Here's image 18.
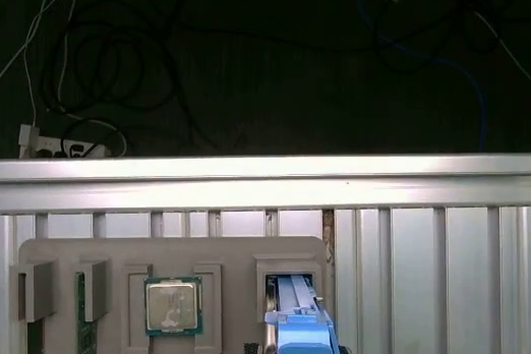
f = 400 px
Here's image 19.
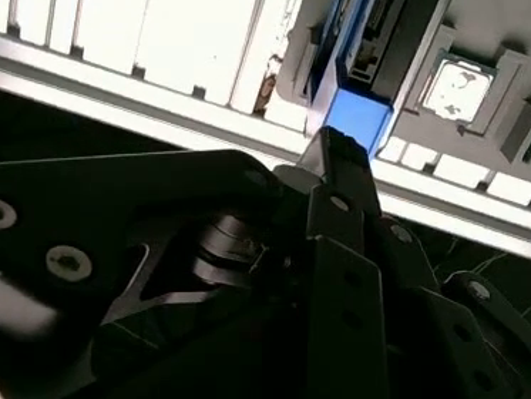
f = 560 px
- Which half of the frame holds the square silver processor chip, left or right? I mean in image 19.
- right
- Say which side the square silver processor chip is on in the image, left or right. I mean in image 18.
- left
